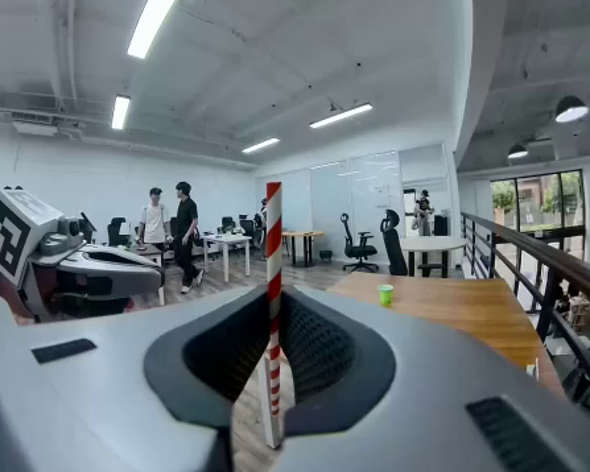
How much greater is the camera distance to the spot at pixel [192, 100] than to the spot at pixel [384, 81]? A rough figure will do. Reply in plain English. Roughly 0.5 m.
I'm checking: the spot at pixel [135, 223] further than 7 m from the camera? no
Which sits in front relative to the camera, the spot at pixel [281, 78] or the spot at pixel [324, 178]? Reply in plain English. Looks like the spot at pixel [281, 78].
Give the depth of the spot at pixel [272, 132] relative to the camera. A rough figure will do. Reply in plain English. About 5.2 m.
